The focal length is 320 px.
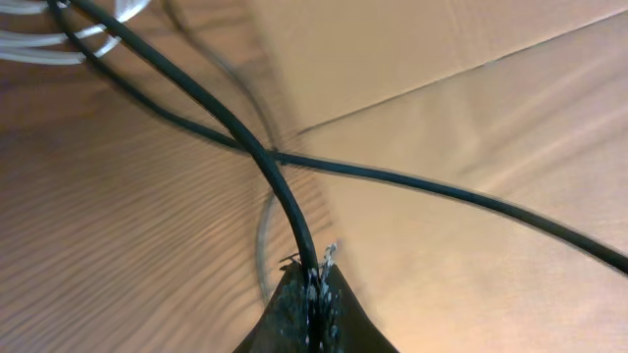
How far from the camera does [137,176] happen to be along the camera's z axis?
19.9 cm

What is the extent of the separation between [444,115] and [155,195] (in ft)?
0.724

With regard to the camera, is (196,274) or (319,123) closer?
(196,274)

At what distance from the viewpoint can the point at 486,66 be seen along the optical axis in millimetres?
226

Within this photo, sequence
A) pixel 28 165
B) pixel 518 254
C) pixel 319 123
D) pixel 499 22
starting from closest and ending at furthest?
pixel 28 165 < pixel 499 22 < pixel 518 254 < pixel 319 123

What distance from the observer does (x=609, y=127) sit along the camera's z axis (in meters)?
0.205

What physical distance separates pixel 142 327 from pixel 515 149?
0.276 metres

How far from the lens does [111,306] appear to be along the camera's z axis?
0.566ft

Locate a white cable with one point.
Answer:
[49, 58]

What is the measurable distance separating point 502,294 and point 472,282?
2.5cm

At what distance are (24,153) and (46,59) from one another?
0.055 metres

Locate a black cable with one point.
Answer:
(228, 126)

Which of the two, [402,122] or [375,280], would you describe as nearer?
[402,122]

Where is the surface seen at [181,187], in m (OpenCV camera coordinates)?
(-0.090, 0.009, 0.220)

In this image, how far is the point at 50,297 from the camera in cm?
15.4

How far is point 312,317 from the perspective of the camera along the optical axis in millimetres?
72

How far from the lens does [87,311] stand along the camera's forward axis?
16.4cm

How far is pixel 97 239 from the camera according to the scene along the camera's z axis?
6.86 inches

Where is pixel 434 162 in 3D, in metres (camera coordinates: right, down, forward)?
(0.104, -0.011, 0.269)
